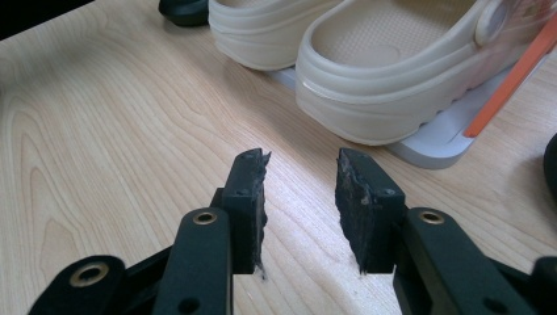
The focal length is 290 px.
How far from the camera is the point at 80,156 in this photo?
228mm

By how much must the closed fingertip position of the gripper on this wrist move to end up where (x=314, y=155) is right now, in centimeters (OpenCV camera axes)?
(1.7, -0.8, 8.6)

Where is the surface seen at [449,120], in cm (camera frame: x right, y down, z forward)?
(11.3, -2.4, 18.7)

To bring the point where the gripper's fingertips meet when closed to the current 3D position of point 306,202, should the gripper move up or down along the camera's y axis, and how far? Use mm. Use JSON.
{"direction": "down", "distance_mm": 22}

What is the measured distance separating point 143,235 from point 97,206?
0.047 metres

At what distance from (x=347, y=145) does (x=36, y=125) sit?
10.85 inches

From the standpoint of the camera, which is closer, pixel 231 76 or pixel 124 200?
pixel 124 200

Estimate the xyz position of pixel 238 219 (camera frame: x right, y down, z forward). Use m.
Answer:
(-0.010, 0.017, 0.075)

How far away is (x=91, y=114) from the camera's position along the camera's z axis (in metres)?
0.256

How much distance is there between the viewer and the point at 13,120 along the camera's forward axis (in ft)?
0.874

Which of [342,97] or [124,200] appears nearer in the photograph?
[342,97]

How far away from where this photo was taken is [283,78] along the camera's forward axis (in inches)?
9.39

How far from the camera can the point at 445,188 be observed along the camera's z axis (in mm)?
172

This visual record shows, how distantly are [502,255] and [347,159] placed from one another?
11.7cm

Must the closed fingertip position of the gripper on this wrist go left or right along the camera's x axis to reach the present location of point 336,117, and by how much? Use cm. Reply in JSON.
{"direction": "right", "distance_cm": 2.5}

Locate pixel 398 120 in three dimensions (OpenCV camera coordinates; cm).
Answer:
(6.8, -2.1, 16.1)

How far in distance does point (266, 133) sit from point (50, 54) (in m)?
0.295

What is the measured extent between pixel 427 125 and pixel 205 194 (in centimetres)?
15.4

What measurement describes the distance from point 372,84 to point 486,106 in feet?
0.256

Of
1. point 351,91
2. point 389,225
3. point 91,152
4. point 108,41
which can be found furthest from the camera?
point 108,41

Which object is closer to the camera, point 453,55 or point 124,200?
point 453,55

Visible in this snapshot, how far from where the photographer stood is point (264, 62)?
0.224 m

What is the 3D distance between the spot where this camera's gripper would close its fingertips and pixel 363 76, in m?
0.067

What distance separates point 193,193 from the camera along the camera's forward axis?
19.3 centimetres

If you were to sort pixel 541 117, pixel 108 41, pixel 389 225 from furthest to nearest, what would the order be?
pixel 108 41 → pixel 541 117 → pixel 389 225

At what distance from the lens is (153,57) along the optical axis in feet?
0.971

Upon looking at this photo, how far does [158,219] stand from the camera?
7.30 inches
